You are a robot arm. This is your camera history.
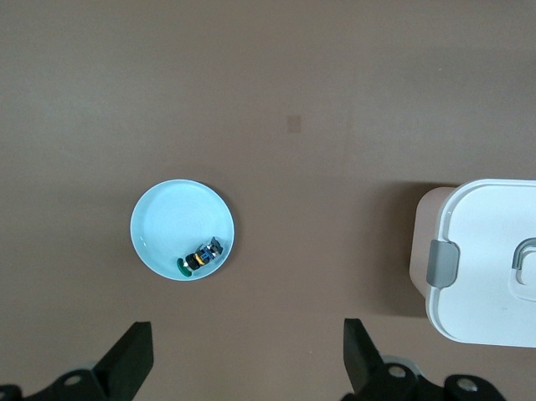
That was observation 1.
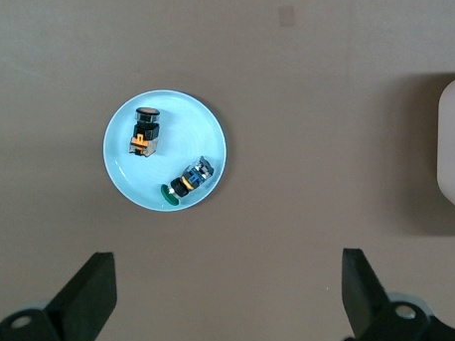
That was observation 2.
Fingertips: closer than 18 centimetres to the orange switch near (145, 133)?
No
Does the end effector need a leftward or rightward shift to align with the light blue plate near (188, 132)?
Left
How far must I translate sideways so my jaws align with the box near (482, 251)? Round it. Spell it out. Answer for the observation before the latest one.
Twenty-nine centimetres to the right
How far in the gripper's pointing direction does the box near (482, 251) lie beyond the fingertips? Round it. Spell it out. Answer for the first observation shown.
Twenty-seven centimetres
